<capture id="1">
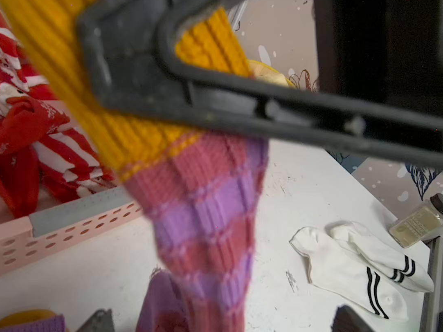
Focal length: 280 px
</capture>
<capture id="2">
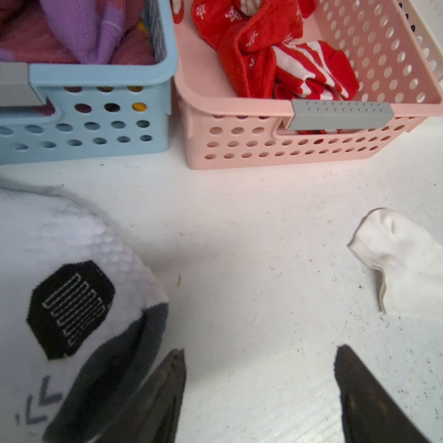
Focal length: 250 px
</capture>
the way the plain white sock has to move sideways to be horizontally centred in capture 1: left.
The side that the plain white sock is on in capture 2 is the right.
